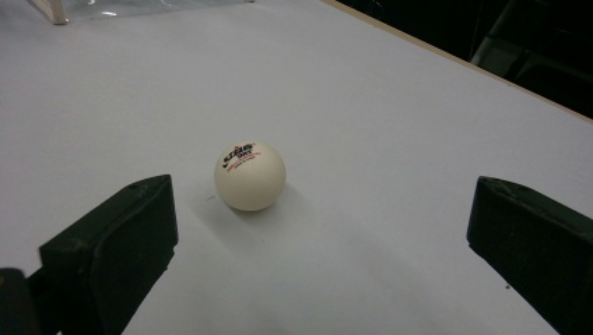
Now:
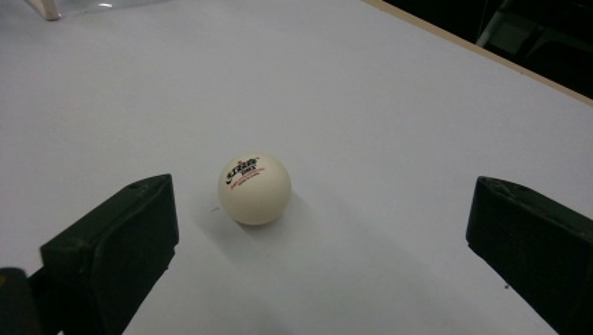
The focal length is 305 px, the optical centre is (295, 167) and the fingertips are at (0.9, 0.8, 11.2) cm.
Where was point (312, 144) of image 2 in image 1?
[307, 142]
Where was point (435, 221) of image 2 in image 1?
[429, 216]
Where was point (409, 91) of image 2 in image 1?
[402, 98]
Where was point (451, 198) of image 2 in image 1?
[445, 196]
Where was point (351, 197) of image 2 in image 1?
[345, 191]
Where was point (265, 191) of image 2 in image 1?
[259, 179]
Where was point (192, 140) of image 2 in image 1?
[190, 135]
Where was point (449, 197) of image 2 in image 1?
[444, 195]
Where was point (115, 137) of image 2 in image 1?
[115, 133]
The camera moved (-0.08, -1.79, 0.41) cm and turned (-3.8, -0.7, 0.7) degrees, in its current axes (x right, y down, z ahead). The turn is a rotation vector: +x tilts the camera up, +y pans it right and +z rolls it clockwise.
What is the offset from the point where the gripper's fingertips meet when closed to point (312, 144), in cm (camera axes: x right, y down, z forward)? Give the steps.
In image 1: (307, 142)
Lens distortion: small
Without the rotation = (307, 142) rotated by (3.8, 0.7, -0.7) degrees = (310, 121)
Parallax in y = 121 - 144 = -23 px
Pixels from centre = 121 - 167 = -46 px
Depth = (focal length * move down - pixels from centre * move ahead) / parallax = (305 * (-1.79) - (-46) * 0.41) / (-23) = (-545.95 - (-18.86)) / (-23) = -527.09 / (-23) = 22.9 cm
Right of the camera = (x - centre x) * depth / focal length = (312 - 295) * 22.9 / 305 = 1.3 cm
Down from the camera = (y - centre y) * depth / focal length = (144 - 167) * 22.9 / 305 = -1.7 cm
From the fingertips = (right, down, depth) - fingertips = (1.3, -1.7, 22.9) - (0.9, 0.8, 11.2) = (0.4, -2.5, 11.7) cm
Would closing now pinch that exact spot? no
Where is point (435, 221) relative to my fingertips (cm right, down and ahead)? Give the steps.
In image 1: (429, 216)
Lens distortion: small
Without the rotation = (429, 216) rotated by (3.8, 0.7, -0.7) degrees = (433, 194)
Parallax in y = 194 - 221 = -27 px
Pixels from centre = 194 - 167 = 27 px
Depth = (focal length * move down - pixels from centre * move ahead) / parallax = (305 * (-1.79) - 27 * 0.41) / (-27) = (-545.95 - 11.07) / (-27) = -557.02 / (-27) = 20.6 cm
Right of the camera: about 9.6 cm
Down from the camera: about 3.6 cm
From the fingertips = (right, down, depth) - fingertips = (9.6, 3.6, 20.6) - (0.9, 0.8, 11.2) = (8.7, 2.8, 9.4) cm
Would closing now pinch that exact spot? no
